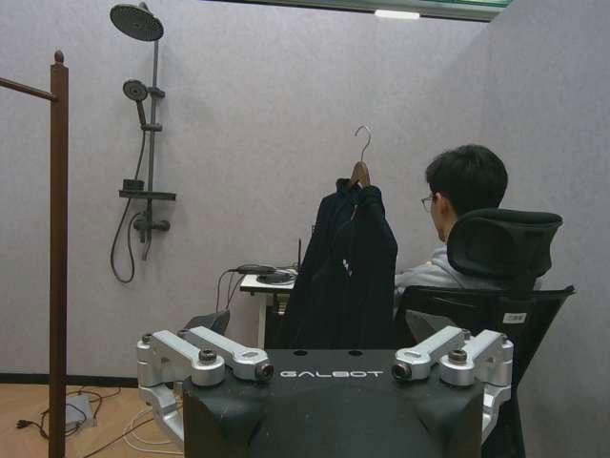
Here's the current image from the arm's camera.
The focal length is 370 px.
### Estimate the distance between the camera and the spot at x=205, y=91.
Approximately 2.07 metres.

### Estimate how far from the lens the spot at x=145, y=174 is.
It's about 2.08 metres away.

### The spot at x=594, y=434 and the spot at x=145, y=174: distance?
My estimate is 2.28 metres.

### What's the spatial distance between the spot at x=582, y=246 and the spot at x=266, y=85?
Straight line: 1.67 metres.

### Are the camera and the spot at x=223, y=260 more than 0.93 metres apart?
Yes

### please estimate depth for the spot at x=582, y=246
About 1.36 metres.

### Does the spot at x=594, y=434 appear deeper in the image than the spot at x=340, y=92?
No

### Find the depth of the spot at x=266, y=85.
Approximately 2.08 metres.

